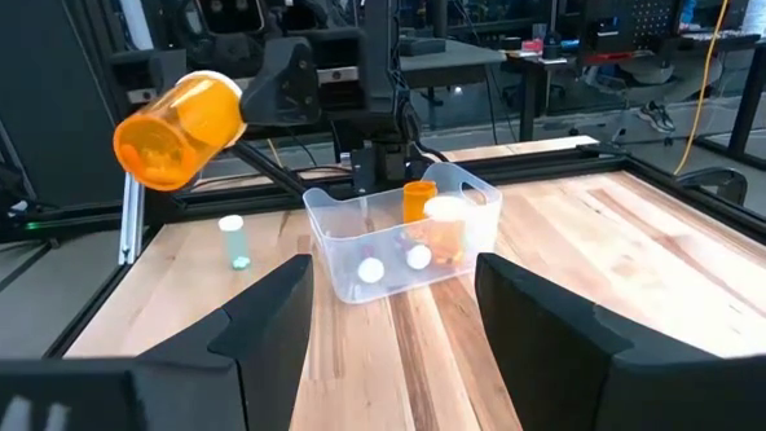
Measured sideways from the fingers, the position of the orange bottle @ (419, 198) is 5.7 centimeters right.
In the gripper's forward direction, the gap from the tips to the orange bottle @ (419, 198) measures 35.9 centimeters.
